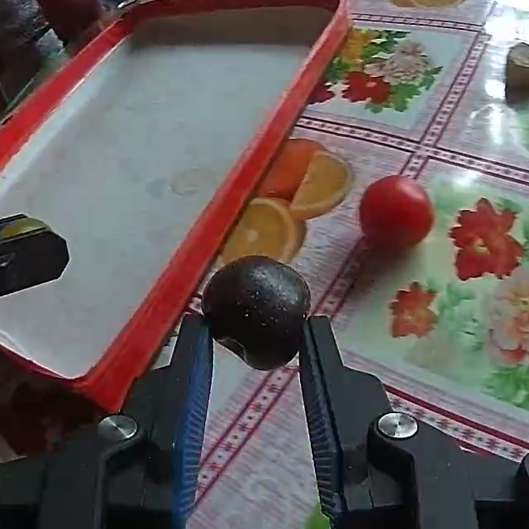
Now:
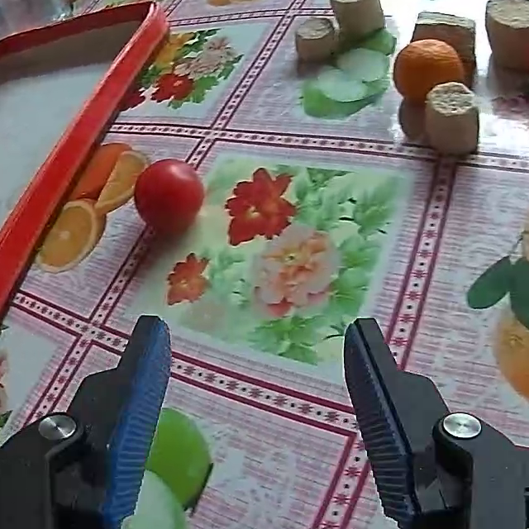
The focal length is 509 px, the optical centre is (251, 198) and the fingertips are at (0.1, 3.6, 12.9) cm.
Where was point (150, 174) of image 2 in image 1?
[378, 187]
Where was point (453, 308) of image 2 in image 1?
out of view
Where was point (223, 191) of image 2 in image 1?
[445, 217]
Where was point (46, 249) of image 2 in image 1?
[229, 250]
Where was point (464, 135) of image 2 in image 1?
out of view
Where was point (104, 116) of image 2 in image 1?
[297, 108]
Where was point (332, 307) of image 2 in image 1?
out of view
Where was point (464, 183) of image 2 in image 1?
out of view
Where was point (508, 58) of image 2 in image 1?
out of view
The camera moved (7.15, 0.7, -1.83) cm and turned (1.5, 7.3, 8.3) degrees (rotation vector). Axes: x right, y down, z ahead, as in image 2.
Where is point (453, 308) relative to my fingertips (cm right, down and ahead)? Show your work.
Same point in image 1: out of view, so can't triangulate
Depth by eye ≈ 16.6 cm
Right of the camera ≈ 7.1 cm
Down from the camera ≈ 3.9 cm
From the fingertips = (right, down, depth) − fingertips = (7.1, 3.9, 16.6) − (0.1, 3.6, 12.9) = (7.0, 0.3, 3.7) cm
Between the fingers? no
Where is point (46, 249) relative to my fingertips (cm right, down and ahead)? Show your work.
Same point in image 1: (229, 250)
Lens distortion: too large to triangulate
Depth by eye ≈ 25.1 cm
Right of the camera ≈ -10.8 cm
Down from the camera ≈ 2.7 cm
From the fingertips = (right, down, depth) − fingertips = (-10.8, 2.7, 25.1) − (0.1, 3.6, 12.9) = (-10.9, -0.9, 12.2) cm
Between the fingers? no
